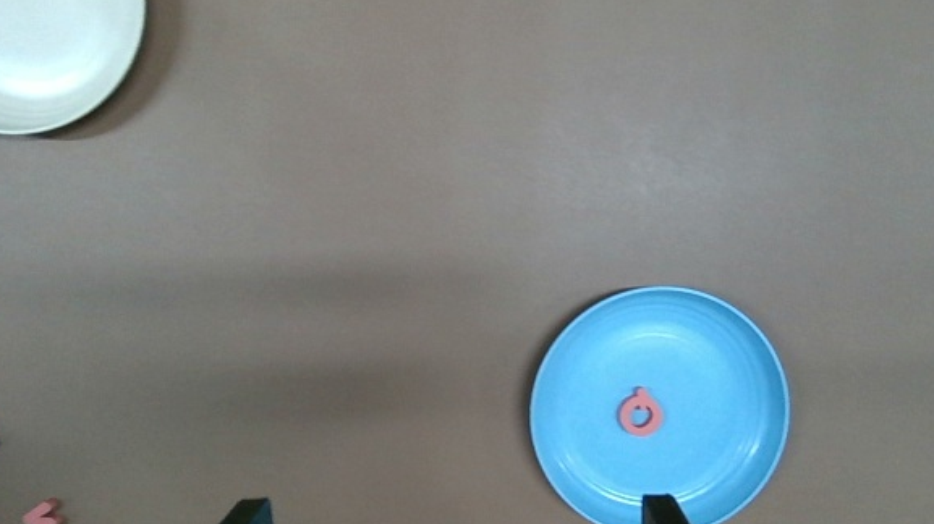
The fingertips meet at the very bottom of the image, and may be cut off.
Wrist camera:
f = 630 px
Is the separation between the blue plate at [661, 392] and the tool tip below 19 cm? no
